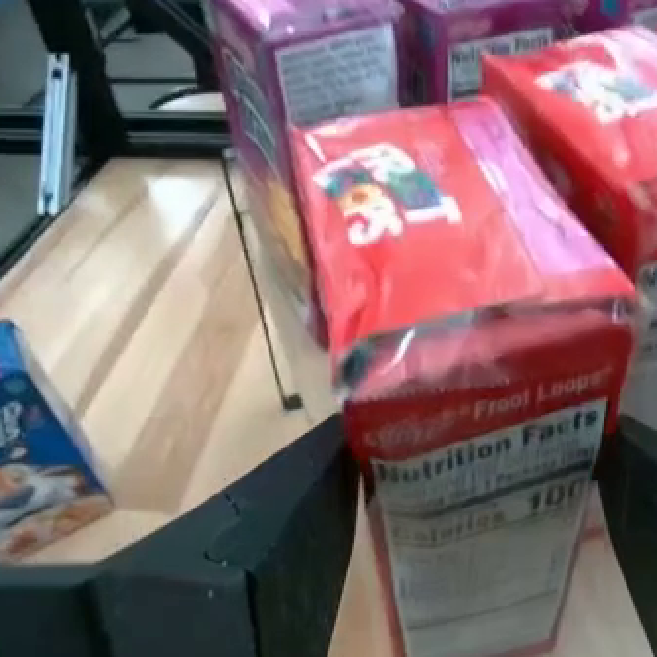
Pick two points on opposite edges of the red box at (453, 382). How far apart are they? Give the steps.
Actual size ~ 4.1 cm
Edges: (345, 407), (631, 343)
Size in the image = sqrt((631 - 345)**2 + (407 - 343)**2) = 293 px
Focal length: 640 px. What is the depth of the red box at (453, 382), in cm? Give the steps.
Depth = focal length * actual size / size in the image = 640 * 4.1 / 293 = 9.0 cm
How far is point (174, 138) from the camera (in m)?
0.70
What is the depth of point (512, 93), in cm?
14.2
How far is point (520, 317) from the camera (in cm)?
8.6
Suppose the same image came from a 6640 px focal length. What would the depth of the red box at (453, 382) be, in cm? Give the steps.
Depth = focal length * actual size / size in the image = 6640 * 4.1 / 293 = 92.9 cm
